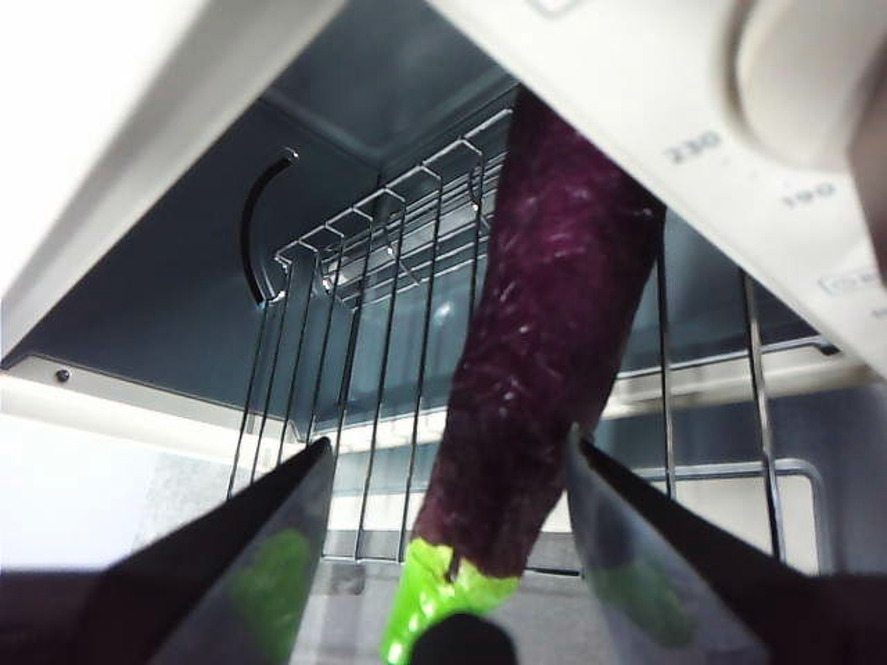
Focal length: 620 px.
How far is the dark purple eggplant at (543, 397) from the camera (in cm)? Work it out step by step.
Actual size ≈ 3.3 cm
Edges: (454, 375), (600, 411)
Apparent size = √((600 - 454)² + (411 - 375)²) = 150 px
Distance = focal length × actual size / apparent size = 620 × 3.3 / 150 = 13.6 cm
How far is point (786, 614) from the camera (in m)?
0.063
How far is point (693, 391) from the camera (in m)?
0.184
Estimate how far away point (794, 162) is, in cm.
7.0
